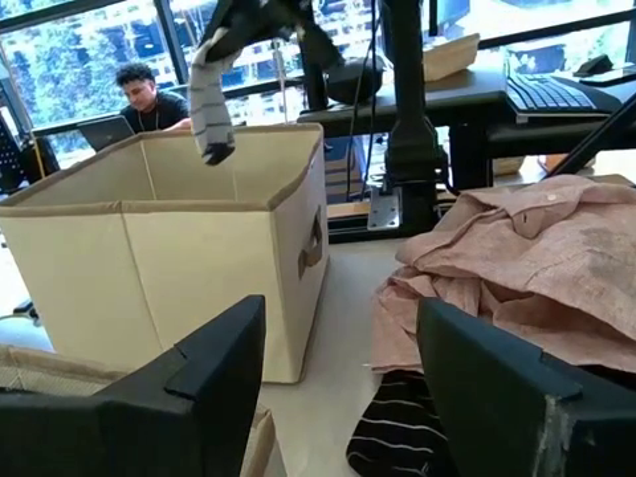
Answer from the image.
the point at <486, 339> camera distance: 7.9 centimeters
the point at <25, 69> to the point at <423, 138> depth separation: 269.3 centimeters
point-to-point distance the point at <118, 171>–the point at <486, 339>: 61.3 centimeters
farther from camera (the point at <514, 141> vs the point at <313, 118>): The point at <313, 118>
